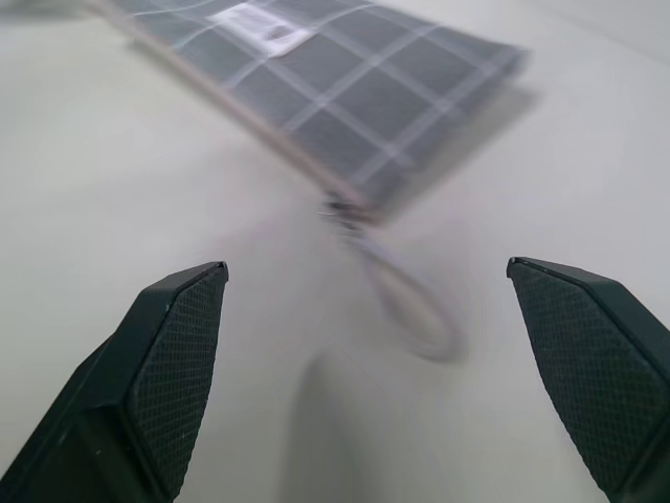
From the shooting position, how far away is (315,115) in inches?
7.04

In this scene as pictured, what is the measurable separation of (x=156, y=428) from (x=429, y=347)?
3.49 inches

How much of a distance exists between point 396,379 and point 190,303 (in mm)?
73

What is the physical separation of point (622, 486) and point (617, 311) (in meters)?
0.026

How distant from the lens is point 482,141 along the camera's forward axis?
0.625 feet

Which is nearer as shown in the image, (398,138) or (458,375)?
(458,375)

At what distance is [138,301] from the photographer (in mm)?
71

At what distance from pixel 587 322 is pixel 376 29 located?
0.190 m

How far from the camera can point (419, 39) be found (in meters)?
0.208

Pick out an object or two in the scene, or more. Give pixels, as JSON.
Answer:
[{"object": "pale pull cord", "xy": [403, 299]}]

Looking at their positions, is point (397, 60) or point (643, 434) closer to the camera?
point (643, 434)

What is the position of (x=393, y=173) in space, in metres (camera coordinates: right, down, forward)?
(0.025, -0.031, 0.165)

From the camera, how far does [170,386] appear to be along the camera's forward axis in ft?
0.220

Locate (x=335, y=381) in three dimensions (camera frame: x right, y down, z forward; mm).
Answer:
(2, 40, 127)

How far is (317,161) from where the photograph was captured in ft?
0.544

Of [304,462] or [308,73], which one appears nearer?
[304,462]

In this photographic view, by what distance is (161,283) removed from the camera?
0.263 feet

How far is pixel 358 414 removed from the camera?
0.396 ft
